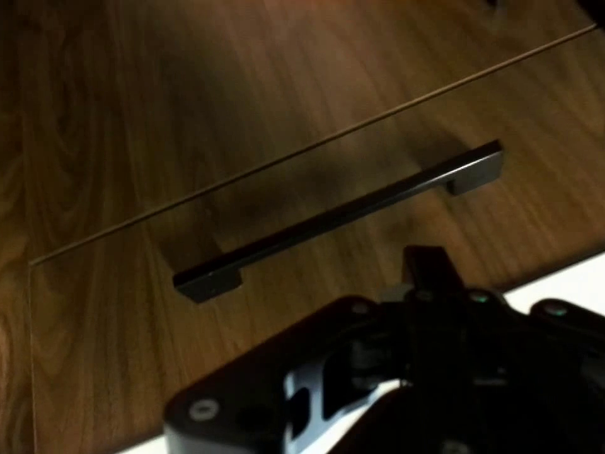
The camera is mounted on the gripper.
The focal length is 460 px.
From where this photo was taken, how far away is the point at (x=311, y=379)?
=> 10.3 centimeters
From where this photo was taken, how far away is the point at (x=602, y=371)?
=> 10.2 centimeters
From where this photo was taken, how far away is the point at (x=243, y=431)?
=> 8.7 centimeters
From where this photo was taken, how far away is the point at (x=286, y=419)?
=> 9.0 centimeters
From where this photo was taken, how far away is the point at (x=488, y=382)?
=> 9.7 centimeters
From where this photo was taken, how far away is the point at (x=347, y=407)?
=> 11.9 centimeters
